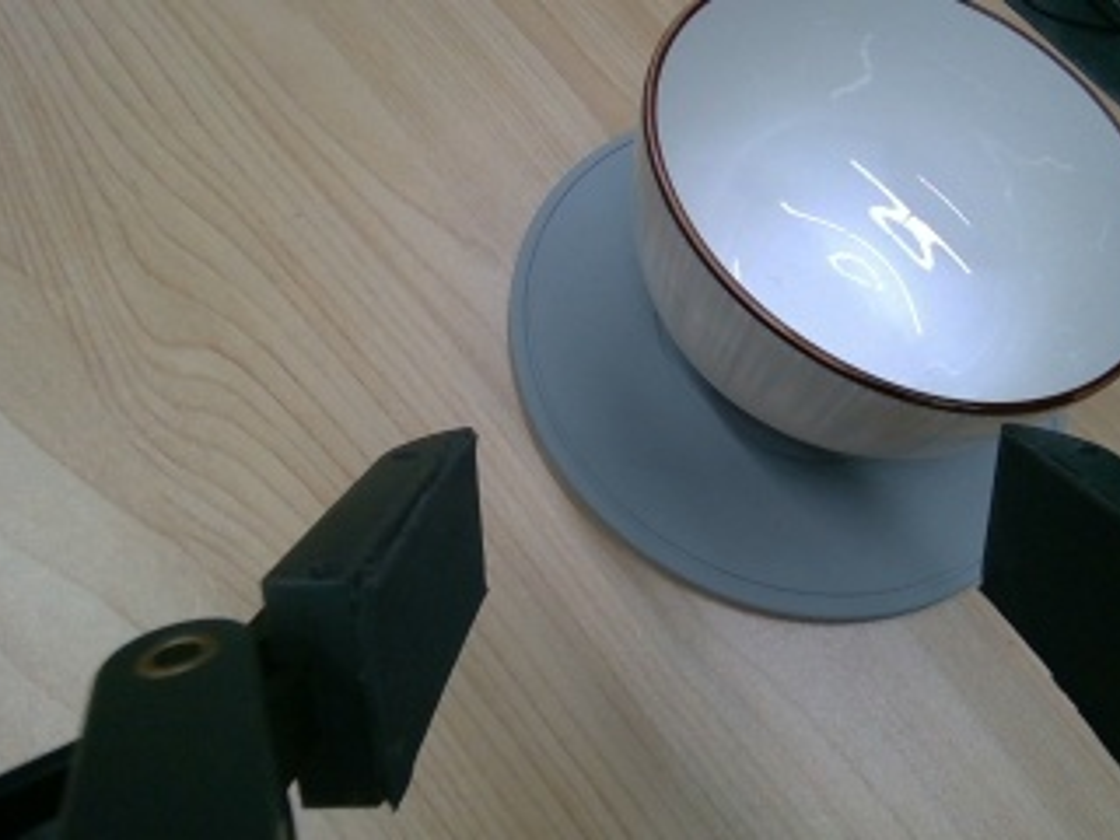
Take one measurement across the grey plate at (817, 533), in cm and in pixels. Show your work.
Actual size ≈ 14.0 cm
Opposite edges: (521, 251), (937, 599)
Size in the image = √((937 - 521)² + (599 - 251)²) = 542 px
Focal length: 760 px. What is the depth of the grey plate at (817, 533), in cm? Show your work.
Distance = focal length · actual size / size in the image = 760 · 14.0 / 542 = 19.6 cm
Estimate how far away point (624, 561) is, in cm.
18.0
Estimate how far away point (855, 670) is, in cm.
18.1
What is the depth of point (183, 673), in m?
0.060
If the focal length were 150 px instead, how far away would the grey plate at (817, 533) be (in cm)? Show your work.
Distance = focal length · actual size / size in the image = 150 · 14.0 / 542 = 3.9 cm
